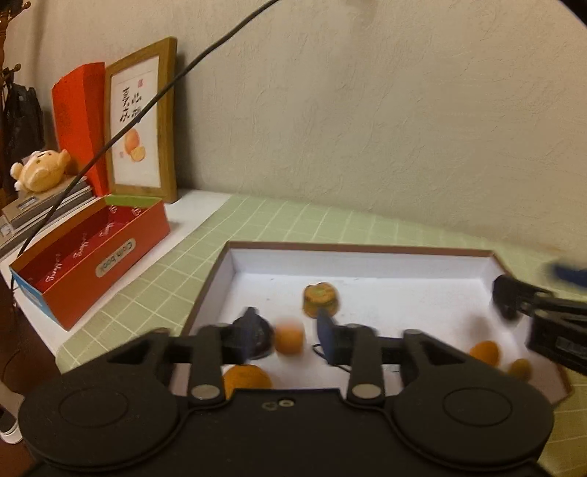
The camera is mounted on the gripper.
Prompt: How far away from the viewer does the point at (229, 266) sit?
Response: Approx. 305 millimeters.

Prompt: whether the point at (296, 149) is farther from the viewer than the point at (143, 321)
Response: Yes.

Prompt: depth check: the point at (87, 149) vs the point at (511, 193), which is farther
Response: The point at (87, 149).

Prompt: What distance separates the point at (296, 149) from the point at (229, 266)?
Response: Approx. 263 millimeters.

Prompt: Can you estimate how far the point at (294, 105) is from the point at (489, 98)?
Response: Approx. 327 millimeters.

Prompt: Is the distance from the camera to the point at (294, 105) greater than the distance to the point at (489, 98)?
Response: Yes.

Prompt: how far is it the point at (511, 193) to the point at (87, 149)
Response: Approx. 934 millimeters.

